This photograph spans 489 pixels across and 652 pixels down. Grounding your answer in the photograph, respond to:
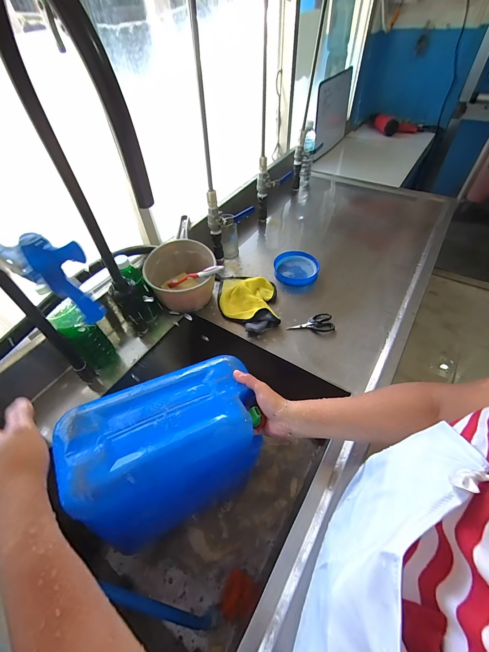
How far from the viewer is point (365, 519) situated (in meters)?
0.27

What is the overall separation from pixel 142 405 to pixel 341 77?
158.2 centimetres

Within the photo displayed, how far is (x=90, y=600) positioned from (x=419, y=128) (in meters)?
2.06

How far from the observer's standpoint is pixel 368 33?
119.4cm

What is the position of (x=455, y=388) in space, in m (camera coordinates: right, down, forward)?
(0.270, 0.079, 0.361)

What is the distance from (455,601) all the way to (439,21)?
1973mm

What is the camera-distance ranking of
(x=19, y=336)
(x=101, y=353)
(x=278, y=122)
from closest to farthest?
(x=19, y=336) < (x=101, y=353) < (x=278, y=122)

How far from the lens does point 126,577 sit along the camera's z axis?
624 millimetres

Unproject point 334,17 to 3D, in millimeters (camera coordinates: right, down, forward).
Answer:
(326, -1120, 1026)

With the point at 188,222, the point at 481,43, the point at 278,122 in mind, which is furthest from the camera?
the point at 481,43

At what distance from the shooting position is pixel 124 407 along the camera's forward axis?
439 millimetres

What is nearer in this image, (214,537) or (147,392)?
(147,392)

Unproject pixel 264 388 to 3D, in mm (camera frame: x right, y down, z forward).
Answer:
(34, 104, 477)

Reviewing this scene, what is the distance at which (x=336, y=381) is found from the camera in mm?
573

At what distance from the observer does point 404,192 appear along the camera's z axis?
1.02m

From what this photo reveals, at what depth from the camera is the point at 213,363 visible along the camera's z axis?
518mm

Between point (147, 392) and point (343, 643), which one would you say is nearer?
point (343, 643)

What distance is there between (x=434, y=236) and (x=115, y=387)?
97.3cm

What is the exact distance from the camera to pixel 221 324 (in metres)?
0.68

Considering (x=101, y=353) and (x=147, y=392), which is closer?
(x=147, y=392)

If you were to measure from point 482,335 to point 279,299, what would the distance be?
1.44 meters

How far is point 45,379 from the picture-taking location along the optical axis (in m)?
0.58

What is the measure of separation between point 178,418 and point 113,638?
0.820ft
